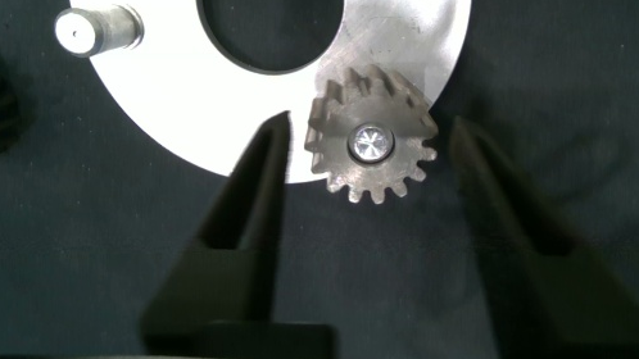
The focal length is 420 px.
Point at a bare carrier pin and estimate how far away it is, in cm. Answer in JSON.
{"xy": [96, 30], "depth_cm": 12.1}
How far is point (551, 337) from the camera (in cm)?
6.6
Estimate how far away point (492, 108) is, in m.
0.16
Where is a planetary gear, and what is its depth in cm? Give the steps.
Location: (370, 145)
Edges: (308, 131), (430, 137)
Size in the image = √((430 − 308)² + (137 − 131)²) = 122 px
Physical size ≈ 3.5 cm
Distance = focal length × physical size / size in the image = 420 × 3.5 / 122 = 12.0 cm
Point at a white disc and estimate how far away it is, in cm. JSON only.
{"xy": [170, 101], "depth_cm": 15.5}
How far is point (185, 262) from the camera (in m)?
0.07
